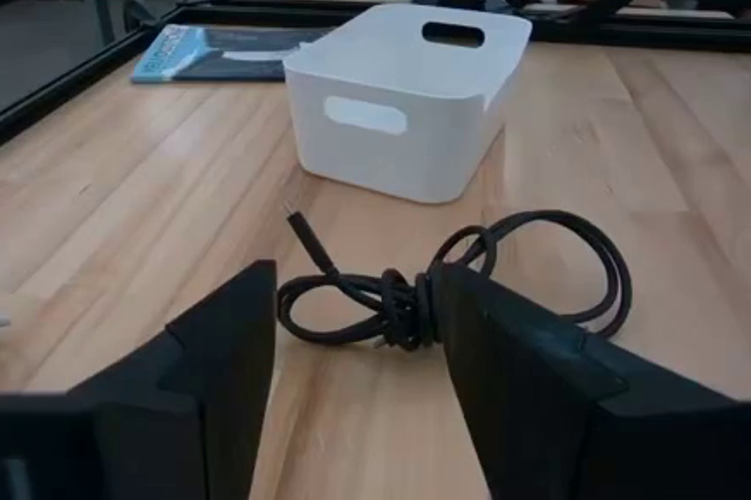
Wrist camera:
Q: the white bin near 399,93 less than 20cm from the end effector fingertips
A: nope
